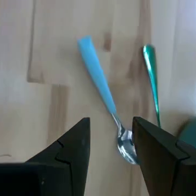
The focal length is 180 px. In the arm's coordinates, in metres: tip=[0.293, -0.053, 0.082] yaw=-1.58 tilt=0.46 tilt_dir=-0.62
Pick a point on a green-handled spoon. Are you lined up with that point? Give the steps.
Green-handled spoon: at (152, 73)
Where the gripper would land: (83, 115)
Offset right in the picture ≈ 0.085 m
Offset up in the picture ≈ 0.050 m
Picture right, in the arm's axes = (cos(yaw), sin(yaw)) = (cos(-1.58), sin(-1.58)) = (-0.009, -1.000)
Picture up, in the arm's axes = (-sin(yaw), cos(yaw)) = (1.000, -0.009)
Move = offset right * picture right + offset up * picture up = 0.085 * (-0.009, -1.000) + 0.050 * (1.000, -0.009) = (0.049, -0.085) m
Goal = tip + move = (0.293, -0.053) + (0.049, -0.085) = (0.342, -0.138) m
Distance to move = sqrt(0.049^2 + (-0.085)^2) = 0.098 m
Lined up (within 0.02 m)? 0.098 >= 0.02, so no
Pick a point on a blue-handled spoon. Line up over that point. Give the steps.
Blue-handled spoon: at (102, 86)
Where the gripper would land: (83, 115)
Offset right in the picture ≈ 0.019 m
Offset up in the picture ≈ 0.033 m
Picture right, in the arm's axes = (cos(yaw), sin(yaw)) = (cos(-1.58), sin(-1.58)) = (-0.009, -1.000)
Picture up, in the arm's axes = (-sin(yaw), cos(yaw)) = (1.000, -0.009)
Move = offset right * picture right + offset up * picture up = 0.019 * (-0.009, -1.000) + 0.033 * (1.000, -0.009) = (0.033, -0.019) m
Goal = tip + move = (0.293, -0.053) + (0.033, -0.019) = (0.326, -0.072) m
Distance to move = sqrt(0.033^2 + (-0.019)^2) = 0.038 m
Lined up already (within 0.02 m)? 0.038 >= 0.02, so no
